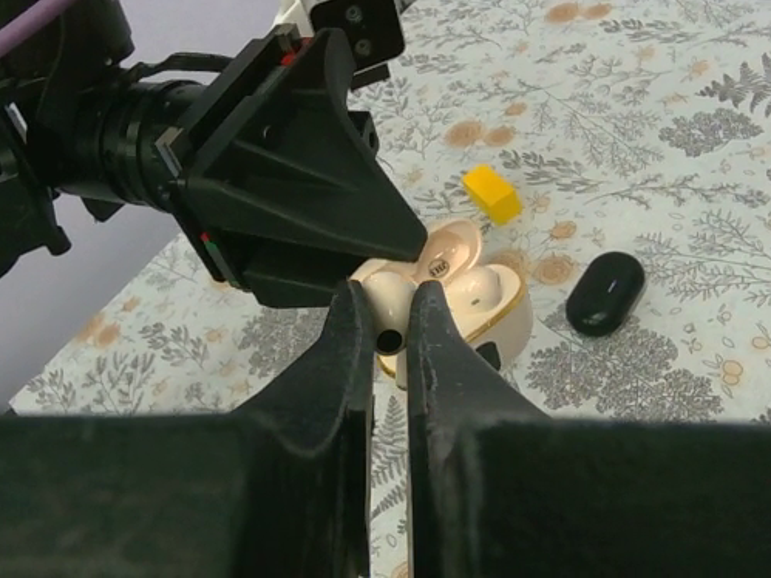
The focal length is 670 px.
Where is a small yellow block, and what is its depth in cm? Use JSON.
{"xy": [492, 192], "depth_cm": 55.2}
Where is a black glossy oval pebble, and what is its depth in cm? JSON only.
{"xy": [609, 288], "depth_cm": 44.3}
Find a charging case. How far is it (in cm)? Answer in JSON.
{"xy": [496, 329], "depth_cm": 20.8}
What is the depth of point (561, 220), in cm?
53.2
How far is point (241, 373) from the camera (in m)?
0.56
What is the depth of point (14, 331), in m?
0.69
